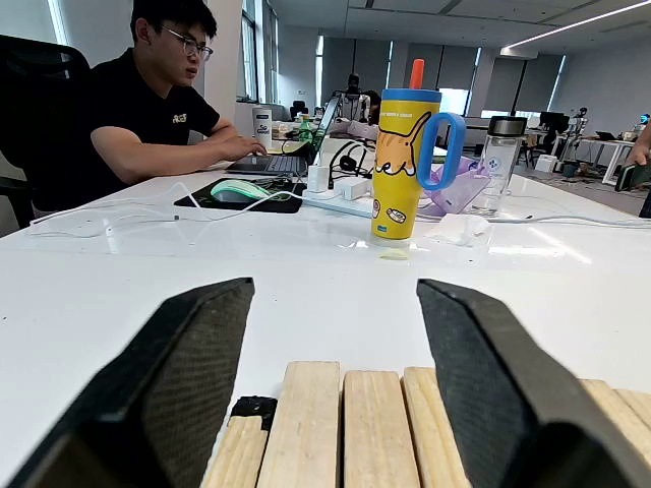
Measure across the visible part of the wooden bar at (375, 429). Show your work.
Physical size ≈ 3.3 cm
Endpoints: (345, 429), (408, 429)
Size in pixels = 408 − 345 = 63 px
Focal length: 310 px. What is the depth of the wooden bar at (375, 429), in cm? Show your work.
Distance = focal length × physical size / size in pixels = 310 × 3.3 / 63 = 16.2 cm
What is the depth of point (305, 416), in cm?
17.0
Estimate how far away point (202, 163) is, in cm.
85.0
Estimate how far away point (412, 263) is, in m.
0.408
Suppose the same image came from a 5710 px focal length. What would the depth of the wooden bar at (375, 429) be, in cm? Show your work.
Distance = focal length × physical size / size in pixels = 5710 × 3.3 / 63 = 299.1 cm
